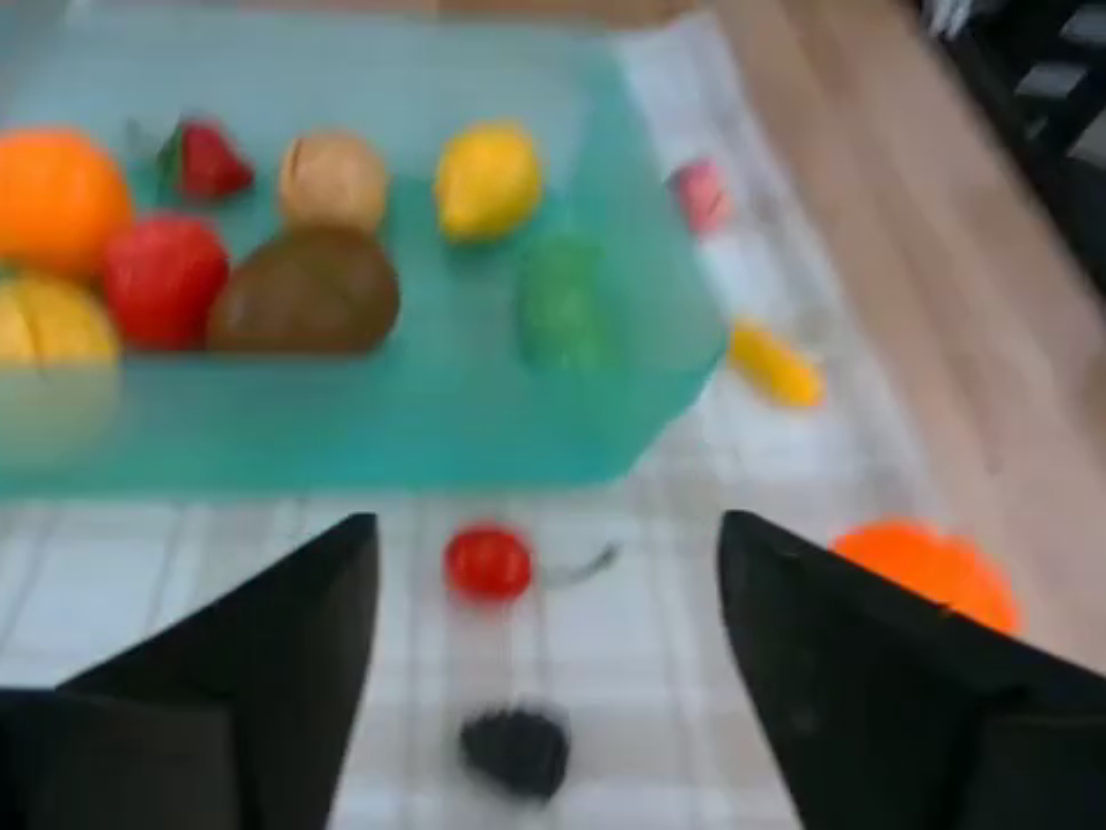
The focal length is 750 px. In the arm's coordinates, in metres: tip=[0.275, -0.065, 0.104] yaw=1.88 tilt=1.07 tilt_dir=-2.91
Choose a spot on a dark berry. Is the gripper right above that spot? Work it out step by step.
Dark berry: pixel (517, 743)
Spot straight below the gripper: (448, 772)
Offset right in the image ≈ 0.015 m
Offset up in the image ≈ 0.003 m
Image right, in the arm's axes = (cos(yaw), sin(yaw)) = (cos(1.88), sin(1.88)) = (-0.304, 0.953)
Image up, in the arm's axes = (-sin(yaw), cos(yaw)) = (-0.953, -0.304)
Move = offset right · image right + offset up · image up = 0.015 · (-0.304, 0.953) + 0.003 · (-0.953, -0.304) = (-0.007, 0.013) m
Target = tip + move = (0.275, -0.065) + (-0.007, 0.013) = (0.268, -0.052) m
Length of the move = √((-0.007)² + 0.013²) = 0.015 m
Lined up (within 0.02 m)? 0.015 < 0.02, so yes
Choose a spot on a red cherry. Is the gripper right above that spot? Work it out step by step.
Red cherry: pixel (487, 561)
Spot straight below the gripper: (448, 772)
Offset right in the image ≈ 0.007 m
Offset up in the image ≈ 0.050 m
Image right, in the arm's axes = (cos(yaw), sin(yaw)) = (cos(1.88), sin(1.88)) = (-0.304, 0.953)
Image up, in the arm's axes = (-sin(yaw), cos(yaw)) = (-0.953, -0.304)
Move = offset right · image right + offset up · image up = 0.007 · (-0.304, 0.953) + 0.050 · (-0.953, -0.304) = (-0.050, -0.009) m
Target = tip + move = (0.275, -0.065) + (-0.050, -0.009) = (0.225, -0.074) m
Length of the move = √((-0.050)² + (-0.009)²) = 0.051 m
Lined up (within 0.02 m)? 0.051 ≥ 0.02, so no
